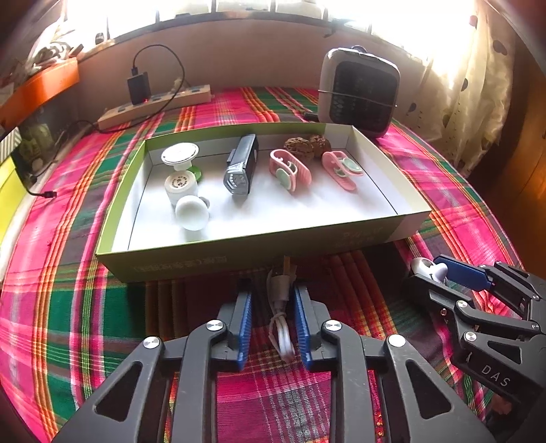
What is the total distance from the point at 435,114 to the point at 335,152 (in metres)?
0.651

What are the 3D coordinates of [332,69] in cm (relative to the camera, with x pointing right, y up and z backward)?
(7.8, 21.3, -20.8)

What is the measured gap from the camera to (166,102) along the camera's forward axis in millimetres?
315

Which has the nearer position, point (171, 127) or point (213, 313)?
point (213, 313)

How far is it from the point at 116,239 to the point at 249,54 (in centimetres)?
50.4

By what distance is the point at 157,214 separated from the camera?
15.7 centimetres

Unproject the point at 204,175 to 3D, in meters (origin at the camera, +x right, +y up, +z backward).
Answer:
(-0.066, 0.055, -0.192)

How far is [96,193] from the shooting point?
174 millimetres

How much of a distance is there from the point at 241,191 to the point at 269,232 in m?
0.079

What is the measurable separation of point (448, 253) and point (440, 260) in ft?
0.138

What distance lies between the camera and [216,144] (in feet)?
0.670

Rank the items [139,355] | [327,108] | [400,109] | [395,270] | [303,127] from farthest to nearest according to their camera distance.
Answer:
[400,109], [327,108], [303,127], [395,270], [139,355]

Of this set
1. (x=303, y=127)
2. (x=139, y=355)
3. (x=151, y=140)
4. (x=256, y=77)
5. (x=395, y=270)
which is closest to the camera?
(x=139, y=355)

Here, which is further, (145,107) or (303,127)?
(145,107)

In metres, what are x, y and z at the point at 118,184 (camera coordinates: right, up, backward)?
(-0.171, 0.053, -0.185)

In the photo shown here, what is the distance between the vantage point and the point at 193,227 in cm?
14.1

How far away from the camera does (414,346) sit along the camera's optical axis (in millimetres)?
104

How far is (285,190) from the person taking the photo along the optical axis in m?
0.184

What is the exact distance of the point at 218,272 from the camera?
0.432 ft

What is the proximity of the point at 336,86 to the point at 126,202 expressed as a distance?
0.911 ft

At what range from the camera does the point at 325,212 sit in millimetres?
171

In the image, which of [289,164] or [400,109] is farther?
[400,109]

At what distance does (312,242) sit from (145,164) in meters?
0.179
